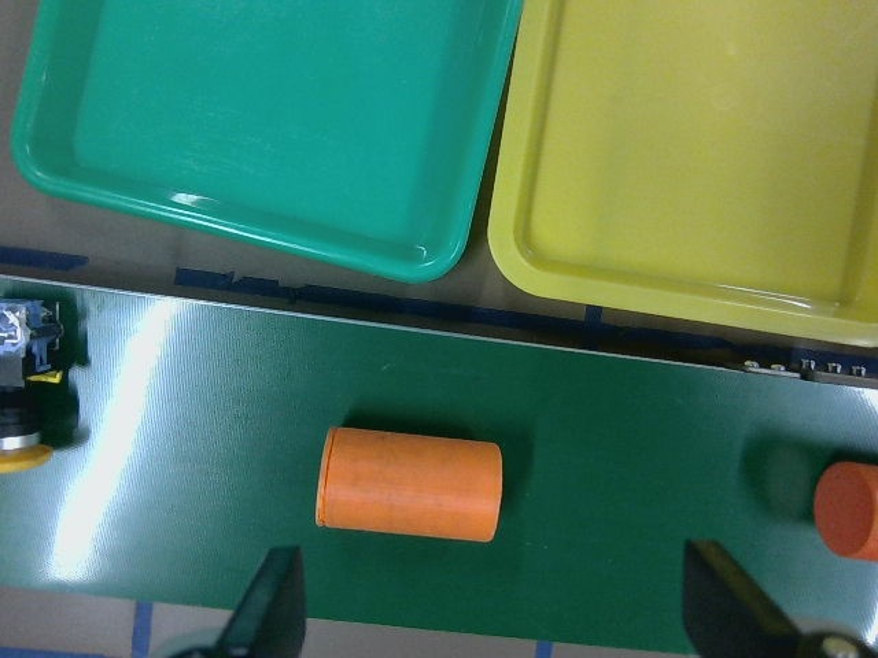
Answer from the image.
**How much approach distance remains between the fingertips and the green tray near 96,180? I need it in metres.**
Close to 0.202 m.

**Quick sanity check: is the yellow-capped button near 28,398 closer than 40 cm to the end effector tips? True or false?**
true

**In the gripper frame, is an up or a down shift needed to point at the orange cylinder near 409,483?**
Move the gripper down.

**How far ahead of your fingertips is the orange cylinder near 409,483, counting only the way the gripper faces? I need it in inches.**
4.8 in.

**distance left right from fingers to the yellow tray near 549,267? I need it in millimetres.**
It comes to 49 mm right.

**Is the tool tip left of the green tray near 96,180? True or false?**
false

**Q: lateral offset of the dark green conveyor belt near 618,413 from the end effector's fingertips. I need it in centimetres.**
Should be 7.6 cm right.

